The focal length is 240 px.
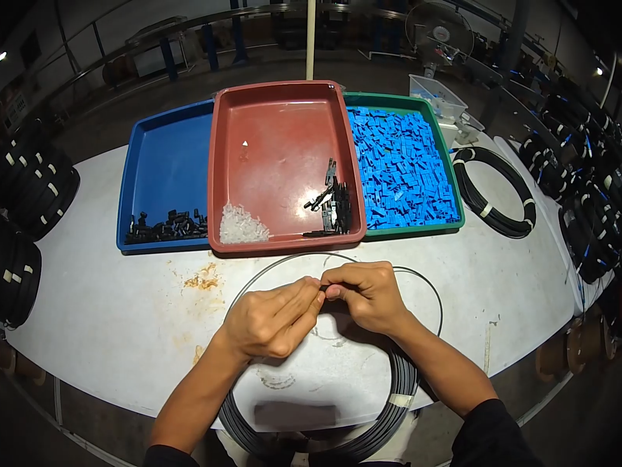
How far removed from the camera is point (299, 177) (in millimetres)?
447

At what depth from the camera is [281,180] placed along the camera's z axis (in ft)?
1.457

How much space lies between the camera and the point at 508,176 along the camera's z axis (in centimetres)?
53.8

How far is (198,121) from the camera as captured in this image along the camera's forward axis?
45.7 cm

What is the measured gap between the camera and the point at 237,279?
1.260ft

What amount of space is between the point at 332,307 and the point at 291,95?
1.480ft

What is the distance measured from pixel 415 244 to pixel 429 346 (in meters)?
0.220

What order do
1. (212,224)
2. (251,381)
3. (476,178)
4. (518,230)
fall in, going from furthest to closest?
(476,178) → (518,230) → (212,224) → (251,381)

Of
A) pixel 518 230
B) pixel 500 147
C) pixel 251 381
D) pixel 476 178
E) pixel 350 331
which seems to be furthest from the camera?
pixel 500 147

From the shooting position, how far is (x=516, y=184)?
0.522 metres

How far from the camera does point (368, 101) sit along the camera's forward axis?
47.1 centimetres

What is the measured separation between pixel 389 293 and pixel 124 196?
52.8 centimetres

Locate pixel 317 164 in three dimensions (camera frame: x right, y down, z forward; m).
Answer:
(0.013, -0.134, 0.454)

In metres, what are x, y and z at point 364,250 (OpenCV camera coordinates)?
(0.095, 0.031, 0.420)

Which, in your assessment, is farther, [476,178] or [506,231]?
[476,178]

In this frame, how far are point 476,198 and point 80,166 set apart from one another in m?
1.260

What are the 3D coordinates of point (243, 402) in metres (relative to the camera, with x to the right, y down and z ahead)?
(-0.093, 0.243, 0.273)

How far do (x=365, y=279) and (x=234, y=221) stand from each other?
0.262 metres

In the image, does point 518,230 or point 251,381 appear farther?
point 518,230

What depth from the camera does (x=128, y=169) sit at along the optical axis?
1.334 feet

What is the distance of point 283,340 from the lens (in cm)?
21.0

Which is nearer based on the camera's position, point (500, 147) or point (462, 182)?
point (462, 182)

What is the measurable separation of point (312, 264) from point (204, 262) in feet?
0.634
